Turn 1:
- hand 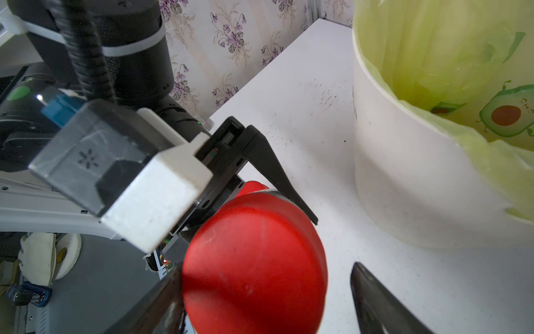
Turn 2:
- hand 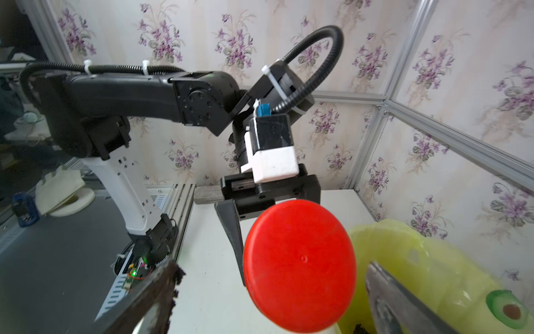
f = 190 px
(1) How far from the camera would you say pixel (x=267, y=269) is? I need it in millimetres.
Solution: 112 mm.
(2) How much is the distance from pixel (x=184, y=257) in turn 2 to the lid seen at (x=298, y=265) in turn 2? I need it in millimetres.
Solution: 555 mm.
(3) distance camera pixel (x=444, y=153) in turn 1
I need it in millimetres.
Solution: 107 mm.
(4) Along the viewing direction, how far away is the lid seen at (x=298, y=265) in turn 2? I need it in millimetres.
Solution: 113 mm.
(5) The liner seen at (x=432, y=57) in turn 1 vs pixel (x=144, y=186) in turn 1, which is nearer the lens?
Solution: Pixel (x=144, y=186) in turn 1.
